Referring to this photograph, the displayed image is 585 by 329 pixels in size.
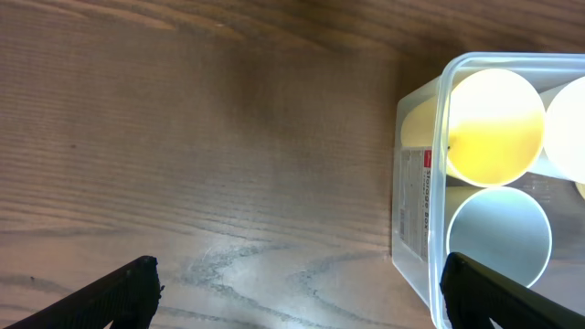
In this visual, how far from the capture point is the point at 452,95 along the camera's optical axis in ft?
0.625

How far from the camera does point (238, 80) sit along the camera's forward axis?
0.265 meters

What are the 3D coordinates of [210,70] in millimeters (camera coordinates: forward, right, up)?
(263, -75, 84)

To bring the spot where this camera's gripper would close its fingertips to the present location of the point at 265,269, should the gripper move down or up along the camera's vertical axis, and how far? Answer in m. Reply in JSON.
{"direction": "down", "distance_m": 0.063}

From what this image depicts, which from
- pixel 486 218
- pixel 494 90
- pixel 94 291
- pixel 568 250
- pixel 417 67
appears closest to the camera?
pixel 94 291

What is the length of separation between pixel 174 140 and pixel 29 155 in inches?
4.81

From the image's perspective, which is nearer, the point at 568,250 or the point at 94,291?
the point at 94,291

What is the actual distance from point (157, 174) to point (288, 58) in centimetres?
15.6

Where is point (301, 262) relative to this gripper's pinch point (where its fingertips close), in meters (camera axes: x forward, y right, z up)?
(0.184, 0.007, -0.058)

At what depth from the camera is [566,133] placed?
7.85 inches

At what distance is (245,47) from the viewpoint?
26.4cm

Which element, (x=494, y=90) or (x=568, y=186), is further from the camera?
(x=568, y=186)

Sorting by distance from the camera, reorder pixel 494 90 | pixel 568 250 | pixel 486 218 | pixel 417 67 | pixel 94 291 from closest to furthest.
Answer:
pixel 94 291
pixel 494 90
pixel 486 218
pixel 417 67
pixel 568 250

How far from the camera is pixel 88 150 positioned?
0.257 m

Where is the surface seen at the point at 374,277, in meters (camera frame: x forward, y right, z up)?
(0.286, 0.077, -0.108)

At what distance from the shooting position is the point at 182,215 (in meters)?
0.267

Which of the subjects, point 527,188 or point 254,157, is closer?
point 254,157

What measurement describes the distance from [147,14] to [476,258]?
34.6 cm

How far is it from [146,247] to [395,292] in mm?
238

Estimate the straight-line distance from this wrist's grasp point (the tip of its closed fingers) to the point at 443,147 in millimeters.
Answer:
134

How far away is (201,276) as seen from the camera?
271 millimetres

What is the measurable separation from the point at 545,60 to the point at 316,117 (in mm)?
166

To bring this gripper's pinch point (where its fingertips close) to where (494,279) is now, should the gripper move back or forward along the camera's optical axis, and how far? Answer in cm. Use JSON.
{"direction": "back", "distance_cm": 2.2}

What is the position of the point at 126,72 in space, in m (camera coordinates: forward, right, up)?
(0.256, -0.147, 0.081)

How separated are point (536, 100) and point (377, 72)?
124 mm

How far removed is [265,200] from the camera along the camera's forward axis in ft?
0.897

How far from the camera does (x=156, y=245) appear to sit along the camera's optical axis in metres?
0.266
